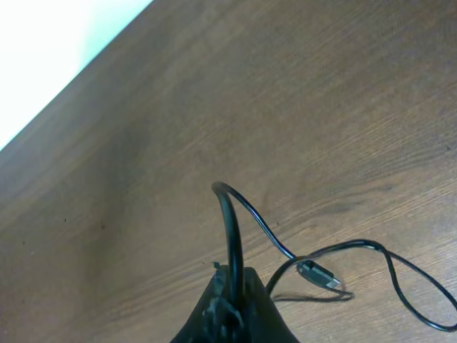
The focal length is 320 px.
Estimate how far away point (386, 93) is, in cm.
36.0
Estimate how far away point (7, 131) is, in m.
0.63
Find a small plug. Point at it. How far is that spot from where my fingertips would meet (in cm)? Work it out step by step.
Where the fingertips would meet: pixel (238, 282), depth ≈ 9.5 cm
Small plug: pixel (311, 270), depth ≈ 38.4 cm
Forward = object depth − fingertip depth = 38.4 − 9.5 = 28.9 cm
Right of the fingertips ≈ 8.7 cm
Down from the fingertips ≈ 9.2 cm
Total distance = √(forward² + right² + down²) = √(28.9² + 8.7² + 9.2²) = 31.6 cm
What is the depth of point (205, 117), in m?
0.46
